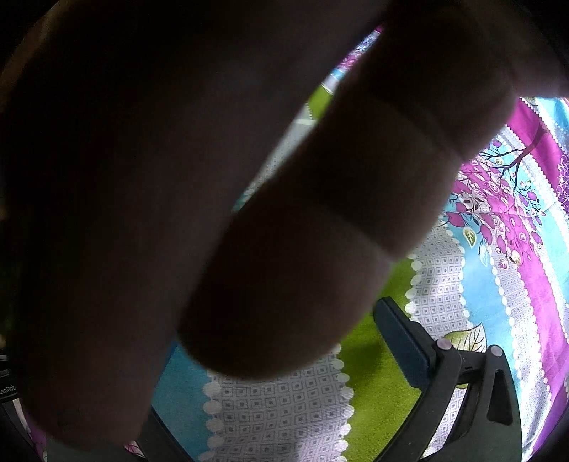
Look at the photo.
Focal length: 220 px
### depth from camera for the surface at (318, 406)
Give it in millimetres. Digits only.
70

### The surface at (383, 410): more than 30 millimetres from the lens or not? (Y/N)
Y

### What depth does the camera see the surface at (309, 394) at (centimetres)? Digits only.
7.5

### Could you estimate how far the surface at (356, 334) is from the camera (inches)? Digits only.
3.6

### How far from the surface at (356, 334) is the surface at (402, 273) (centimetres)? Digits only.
4.2

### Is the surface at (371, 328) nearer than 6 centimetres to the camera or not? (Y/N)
N

